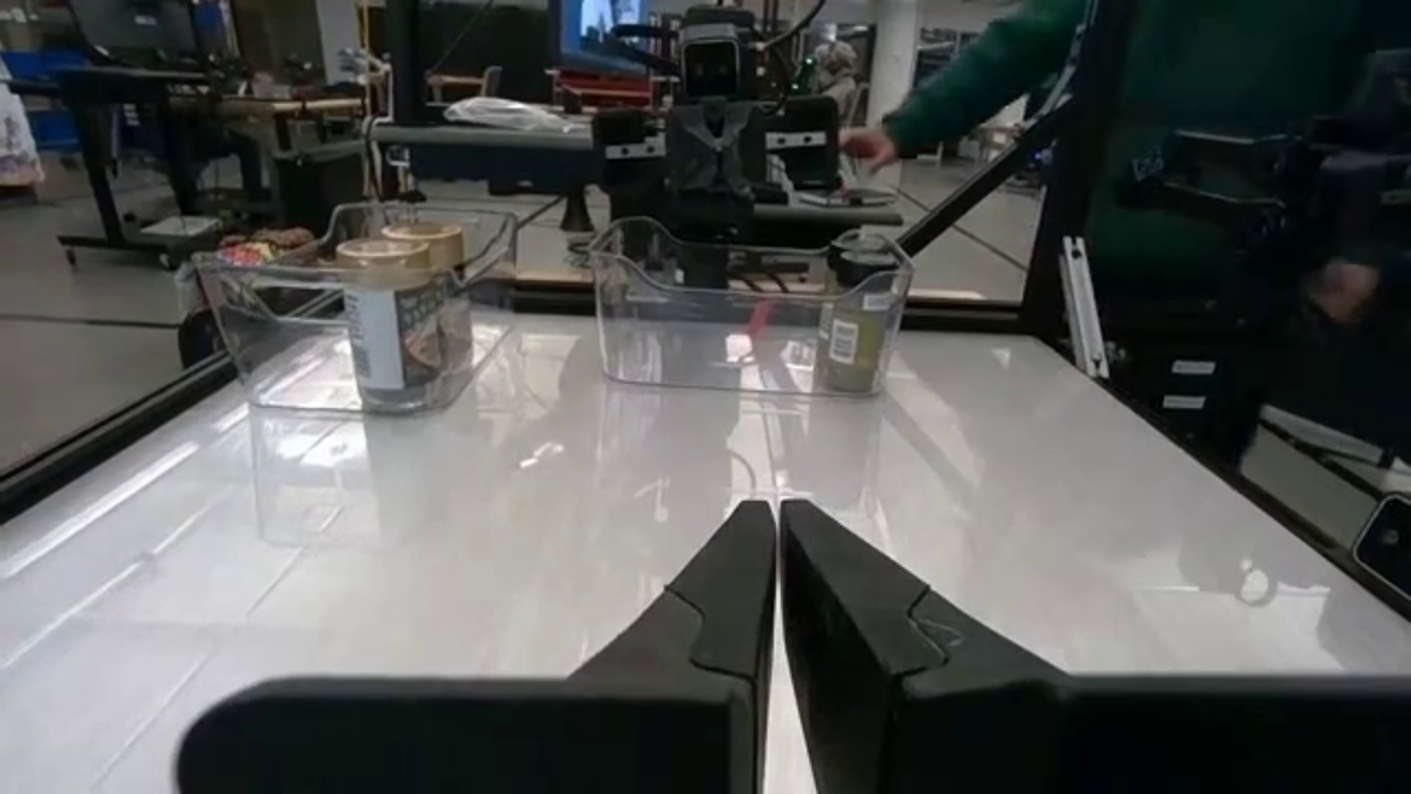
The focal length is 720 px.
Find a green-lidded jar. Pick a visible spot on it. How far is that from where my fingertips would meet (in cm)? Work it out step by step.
Where the fingertips would meet: at (778, 528), depth ≈ 11.0 cm
Green-lidded jar: at (854, 323), depth ≈ 56.2 cm
Forward = object depth - fingertip depth = 56.2 - 11.0 = 45.2 cm
Right of the fingertips ≈ 10.2 cm
Down from the fingertips ≈ -8.2 cm
Total distance = √(forward² + right² + down²) = √(45.2² + 10.2² + (-8.2)²) = 47.1 cm
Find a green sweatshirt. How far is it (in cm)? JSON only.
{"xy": [1202, 78], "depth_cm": 71.4}
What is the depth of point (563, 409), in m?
0.530
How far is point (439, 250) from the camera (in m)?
0.523
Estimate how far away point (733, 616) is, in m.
0.069
